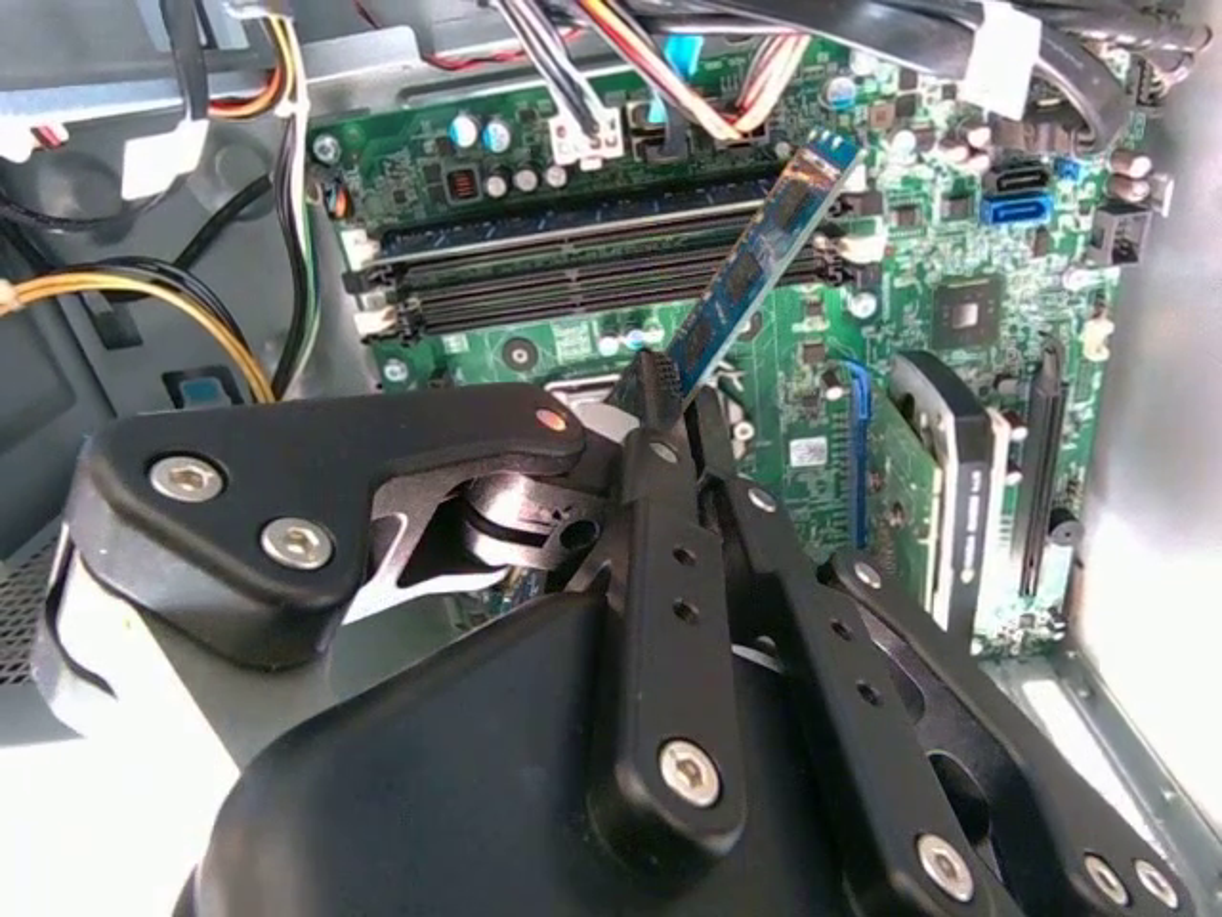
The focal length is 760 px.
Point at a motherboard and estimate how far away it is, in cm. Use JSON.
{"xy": [909, 386], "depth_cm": 21.8}
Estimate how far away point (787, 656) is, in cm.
9.6
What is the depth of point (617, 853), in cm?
6.4
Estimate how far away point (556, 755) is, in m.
0.069
